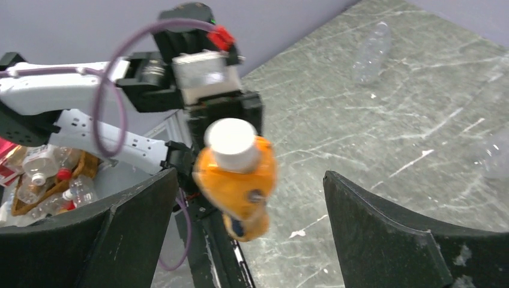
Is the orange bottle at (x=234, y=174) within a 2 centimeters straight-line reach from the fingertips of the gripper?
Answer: No
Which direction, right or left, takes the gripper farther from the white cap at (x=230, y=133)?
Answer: Right
